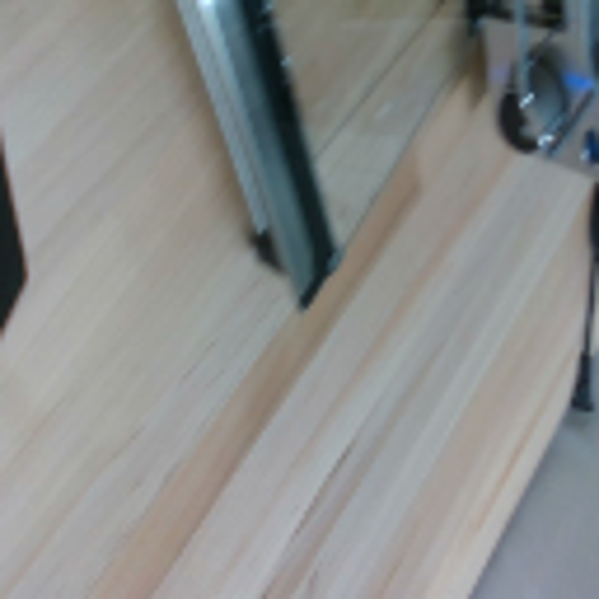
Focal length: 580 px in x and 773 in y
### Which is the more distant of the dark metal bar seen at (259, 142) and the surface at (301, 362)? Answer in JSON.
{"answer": "surface at (301, 362)"}

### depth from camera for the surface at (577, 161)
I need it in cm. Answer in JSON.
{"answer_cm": 35.3}

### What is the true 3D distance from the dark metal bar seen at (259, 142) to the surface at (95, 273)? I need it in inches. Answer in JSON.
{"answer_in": 3.1}

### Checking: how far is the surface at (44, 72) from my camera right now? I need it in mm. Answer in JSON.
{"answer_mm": 209}

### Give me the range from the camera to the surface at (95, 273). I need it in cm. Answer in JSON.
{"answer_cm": 24.1}

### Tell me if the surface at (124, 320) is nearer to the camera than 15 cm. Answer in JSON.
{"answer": false}

